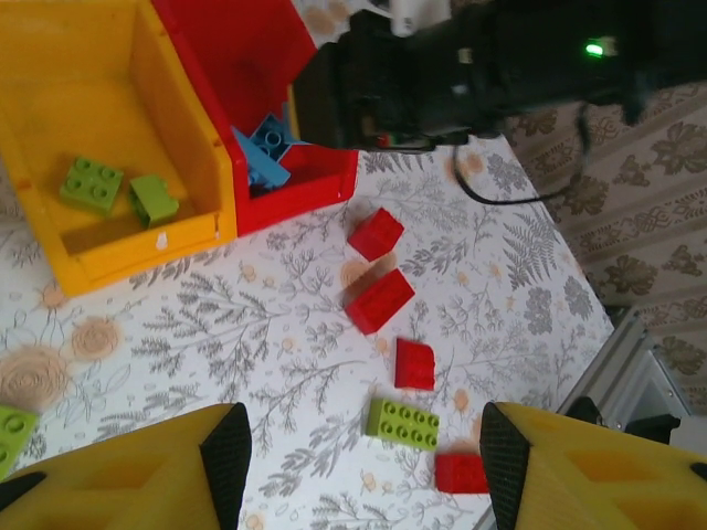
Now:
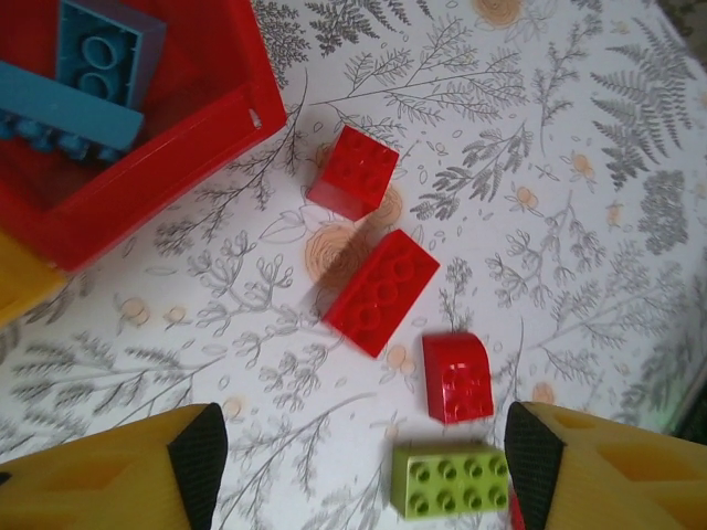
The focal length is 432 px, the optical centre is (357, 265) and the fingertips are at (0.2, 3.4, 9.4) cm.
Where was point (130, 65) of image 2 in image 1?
[281, 149]
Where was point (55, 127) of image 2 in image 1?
[252, 166]
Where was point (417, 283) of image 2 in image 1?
[402, 300]
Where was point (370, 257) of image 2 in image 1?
[378, 281]
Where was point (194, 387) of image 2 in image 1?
[270, 325]
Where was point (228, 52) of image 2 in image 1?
[336, 157]
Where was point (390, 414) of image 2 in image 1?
[372, 378]
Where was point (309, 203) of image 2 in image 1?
[348, 245]
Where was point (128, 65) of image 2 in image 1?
[283, 148]
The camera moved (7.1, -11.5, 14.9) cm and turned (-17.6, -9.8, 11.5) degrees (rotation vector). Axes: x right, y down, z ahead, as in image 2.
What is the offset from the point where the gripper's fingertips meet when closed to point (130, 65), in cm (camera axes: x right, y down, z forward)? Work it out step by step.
In image 1: (281, 149)
Lens distortion: small
Without the rotation = (281, 149) rotated by (17.6, 9.8, -11.5) degrees = (312, 7)
Parallax in x = 312 - 130 = 182 px
Pixels from centre = 312 - 357 = -45 px
Depth = (focal length * move right - pixels from centre * move ahead) / parallax = (432 * 7.1 - (-45) * 14.9) / 182 = (3067.2 - (-670.5)) / 182 = 3737.7 / 182 = 20.5 cm
Right of the camera ≈ -10.9 cm
Down from the camera ≈ -9.6 cm
Offset = (right, down, depth) - fingertips = (-10.9, -9.6, 20.5) - (0.2, 3.4, 9.4) = (-11.1, -13.0, 11.1) cm
Between the fingers? no
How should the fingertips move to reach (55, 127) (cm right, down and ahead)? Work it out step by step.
In image 1: (252, 166)
Lens distortion: small
Without the rotation = (252, 166) rotated by (17.6, 9.8, -11.5) degrees = (287, 36)
Parallax in x = 287 - 55 = 232 px
Pixels from centre = 287 - 357 = -70 px
Depth = (focal length * move right - pixels from centre * move ahead) / parallax = (432 * 7.1 - (-70) * 14.9) / 232 = (3067.2 - (-1043)) / 232 = 4110.2 / 232 = 17.7 cm
Right of the camera = (x - centre x) * depth / focal length = (55 - 357) * 17.7 / 432 = -12.4 cm
Down from the camera = (y - centre y) * depth / focal length = (127 - 265) * 17.7 / 432 = -5.7 cm
Offset = (right, down, depth) - fingertips = (-12.4, -5.7, 17.7) - (0.2, 3.4, 9.4) = (-12.6, -9.1, 8.3) cm
Between the fingers? no
